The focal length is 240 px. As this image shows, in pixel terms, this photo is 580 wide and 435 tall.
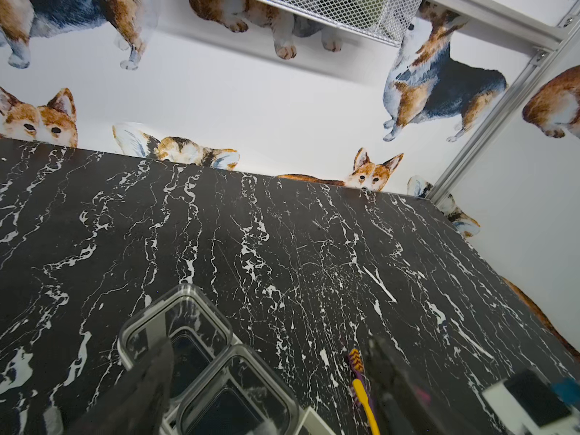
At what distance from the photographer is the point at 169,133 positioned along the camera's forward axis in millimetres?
551

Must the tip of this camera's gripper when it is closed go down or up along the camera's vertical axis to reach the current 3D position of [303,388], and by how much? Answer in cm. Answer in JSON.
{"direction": "down", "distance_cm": 15.1}

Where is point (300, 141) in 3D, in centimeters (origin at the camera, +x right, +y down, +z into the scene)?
(2.5, -18.6, 63.6)

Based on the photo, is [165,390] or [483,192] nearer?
[165,390]

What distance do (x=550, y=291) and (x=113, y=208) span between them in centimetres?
91.0

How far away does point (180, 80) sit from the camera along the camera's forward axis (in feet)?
1.610

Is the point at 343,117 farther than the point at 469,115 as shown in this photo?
No

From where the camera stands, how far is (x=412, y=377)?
0.257ft

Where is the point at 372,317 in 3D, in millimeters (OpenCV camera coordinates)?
(136, 155, 421)

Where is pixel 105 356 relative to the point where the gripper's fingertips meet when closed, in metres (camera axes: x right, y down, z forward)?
(-0.204, 0.100, 0.168)

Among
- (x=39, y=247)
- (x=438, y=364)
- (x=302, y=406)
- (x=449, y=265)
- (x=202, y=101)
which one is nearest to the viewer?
(x=302, y=406)

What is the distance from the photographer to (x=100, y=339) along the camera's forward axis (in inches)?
10.79

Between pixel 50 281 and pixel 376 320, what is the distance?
0.478 m

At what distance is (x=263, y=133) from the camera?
602mm

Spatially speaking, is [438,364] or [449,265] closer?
[438,364]

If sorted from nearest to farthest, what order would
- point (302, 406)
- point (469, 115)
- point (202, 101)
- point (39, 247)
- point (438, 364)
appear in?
point (302, 406) < point (39, 247) < point (438, 364) < point (202, 101) < point (469, 115)

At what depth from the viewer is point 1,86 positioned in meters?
0.421

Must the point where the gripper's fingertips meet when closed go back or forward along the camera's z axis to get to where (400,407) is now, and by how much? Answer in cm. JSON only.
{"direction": "back", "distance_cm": 1.7}

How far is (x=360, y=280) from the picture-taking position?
18.56 inches

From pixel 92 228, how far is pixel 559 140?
95.2 cm

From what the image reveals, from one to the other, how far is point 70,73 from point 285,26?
0.430 metres

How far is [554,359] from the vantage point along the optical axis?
48.2cm

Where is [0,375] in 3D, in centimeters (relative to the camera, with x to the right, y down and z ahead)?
(-29.2, 14.9, 22.5)

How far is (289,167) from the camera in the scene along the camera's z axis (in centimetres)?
67.4

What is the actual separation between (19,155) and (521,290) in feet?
3.678

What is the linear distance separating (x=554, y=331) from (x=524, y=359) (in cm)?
19.4

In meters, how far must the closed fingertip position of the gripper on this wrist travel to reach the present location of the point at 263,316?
0.280
